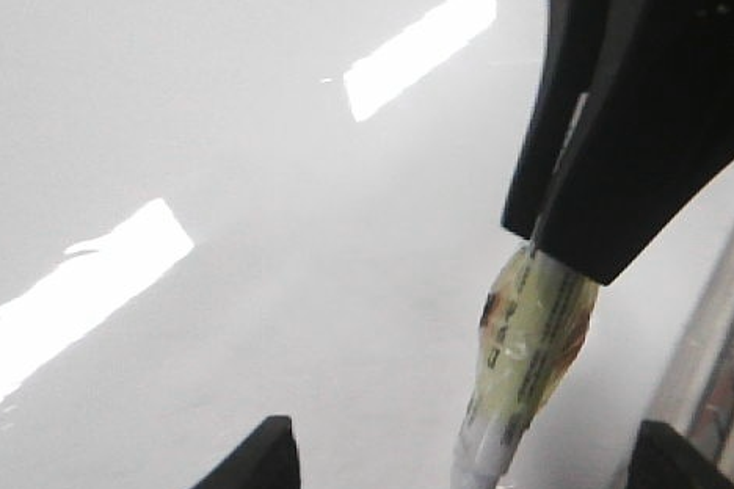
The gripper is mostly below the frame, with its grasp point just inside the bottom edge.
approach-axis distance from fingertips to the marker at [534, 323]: 68 mm.
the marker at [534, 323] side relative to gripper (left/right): Right.
